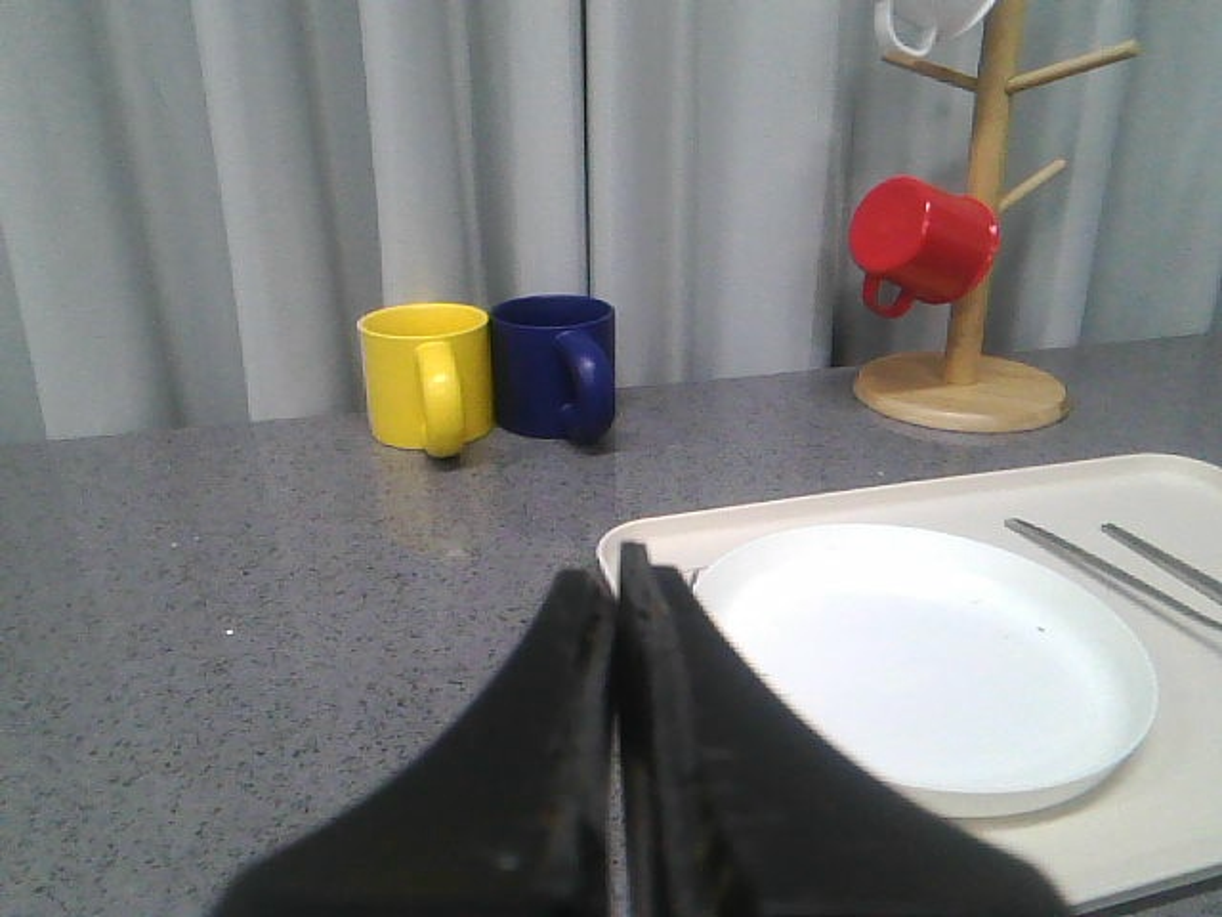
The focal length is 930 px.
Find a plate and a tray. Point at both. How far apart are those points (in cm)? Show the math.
Plate: pixel (982, 682), depth ≈ 39.1 cm
Tray: pixel (1142, 835), depth ≈ 31.7 cm
Difference across the image ≈ 3.9 cm
Depth difference = 39.1 - 31.7 = 7.4 cm
Straight-line distance = sqrt(difference across the image^2 + depth difference^2) = sqrt(3.9^2 + 7.4^2) = 8.4 cm
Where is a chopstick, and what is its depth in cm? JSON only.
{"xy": [1089, 562], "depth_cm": 47.9}
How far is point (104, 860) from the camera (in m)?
0.32
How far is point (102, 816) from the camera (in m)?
0.34
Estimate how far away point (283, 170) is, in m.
0.64
